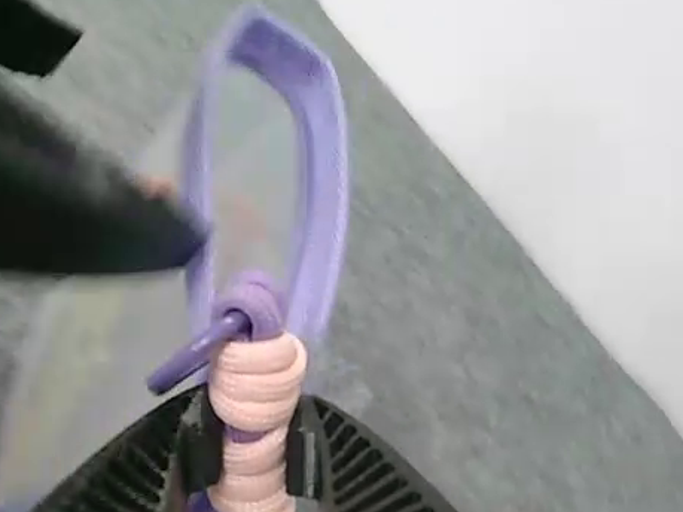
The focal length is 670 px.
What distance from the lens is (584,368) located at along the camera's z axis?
18.97 inches

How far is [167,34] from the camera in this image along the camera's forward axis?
17.75 inches

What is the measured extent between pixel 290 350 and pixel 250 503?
2.9cm

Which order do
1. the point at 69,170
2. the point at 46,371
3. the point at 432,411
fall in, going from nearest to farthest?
the point at 69,170, the point at 46,371, the point at 432,411

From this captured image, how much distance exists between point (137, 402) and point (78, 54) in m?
0.221

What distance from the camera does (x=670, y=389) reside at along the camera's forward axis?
0.493m

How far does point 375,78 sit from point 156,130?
19.1cm

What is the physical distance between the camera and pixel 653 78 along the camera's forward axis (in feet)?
1.357

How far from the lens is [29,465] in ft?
0.958

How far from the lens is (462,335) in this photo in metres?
0.446

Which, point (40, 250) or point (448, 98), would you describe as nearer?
point (40, 250)

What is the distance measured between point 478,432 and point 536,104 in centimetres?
22.1

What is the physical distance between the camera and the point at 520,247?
0.511 metres

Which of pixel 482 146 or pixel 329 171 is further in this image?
pixel 482 146

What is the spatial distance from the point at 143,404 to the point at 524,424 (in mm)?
244

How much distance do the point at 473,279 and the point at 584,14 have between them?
0.583 feet

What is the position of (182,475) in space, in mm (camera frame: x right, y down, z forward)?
(-26, 36, 107)

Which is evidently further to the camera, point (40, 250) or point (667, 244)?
point (667, 244)

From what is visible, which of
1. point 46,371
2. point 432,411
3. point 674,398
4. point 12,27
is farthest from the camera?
point 674,398

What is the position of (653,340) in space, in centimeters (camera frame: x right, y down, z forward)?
(21.9, 6.0, 48.4)

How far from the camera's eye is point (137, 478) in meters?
0.099

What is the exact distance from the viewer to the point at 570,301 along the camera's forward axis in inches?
20.07

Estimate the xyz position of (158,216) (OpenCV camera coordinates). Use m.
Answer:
(-0.032, -0.007, 0.115)
